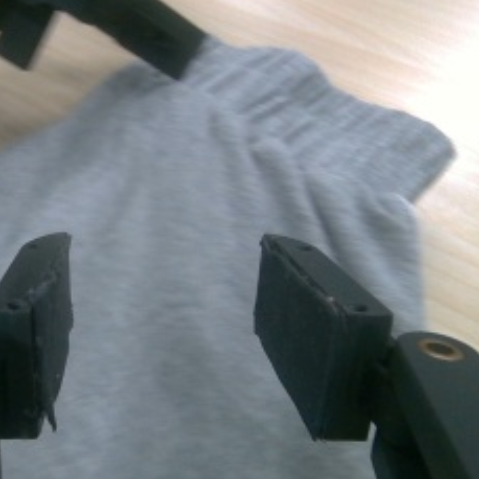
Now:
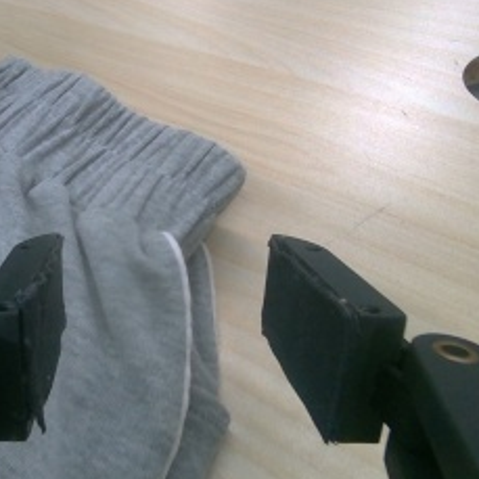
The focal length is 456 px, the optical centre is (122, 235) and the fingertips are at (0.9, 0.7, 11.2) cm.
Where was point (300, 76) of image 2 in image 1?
[453, 77]
